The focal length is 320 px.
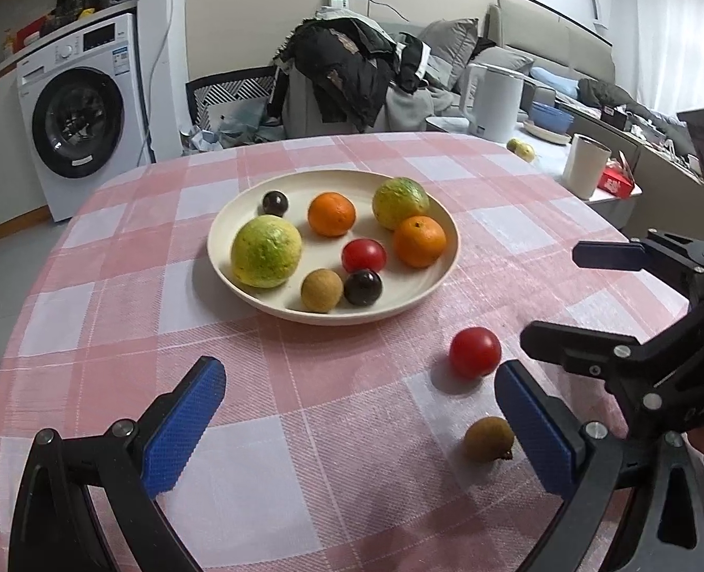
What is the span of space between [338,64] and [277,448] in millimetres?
1098

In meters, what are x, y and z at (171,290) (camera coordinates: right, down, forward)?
(-0.138, 0.005, 0.220)

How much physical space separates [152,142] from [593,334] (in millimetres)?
1484

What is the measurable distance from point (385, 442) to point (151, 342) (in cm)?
16.0

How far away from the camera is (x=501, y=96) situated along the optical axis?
2.332 feet

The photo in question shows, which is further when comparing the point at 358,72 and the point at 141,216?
the point at 358,72

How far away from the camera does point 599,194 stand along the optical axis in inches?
23.86

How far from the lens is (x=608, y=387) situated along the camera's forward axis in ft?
0.297

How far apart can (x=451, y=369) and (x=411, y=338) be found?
33mm

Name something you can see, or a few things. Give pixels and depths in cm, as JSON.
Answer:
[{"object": "plate", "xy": [242, 210], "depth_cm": 27.1}]

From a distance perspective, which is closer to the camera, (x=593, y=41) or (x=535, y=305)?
(x=535, y=305)

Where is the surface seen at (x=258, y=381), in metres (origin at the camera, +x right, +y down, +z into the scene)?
(-0.053, 0.055, 0.174)

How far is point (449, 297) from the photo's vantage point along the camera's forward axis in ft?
0.749

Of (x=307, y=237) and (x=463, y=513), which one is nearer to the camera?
(x=463, y=513)

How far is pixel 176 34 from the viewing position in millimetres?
940

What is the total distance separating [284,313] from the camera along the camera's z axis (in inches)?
7.04

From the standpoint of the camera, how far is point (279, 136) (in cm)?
148.0

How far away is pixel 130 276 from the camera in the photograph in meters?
0.229
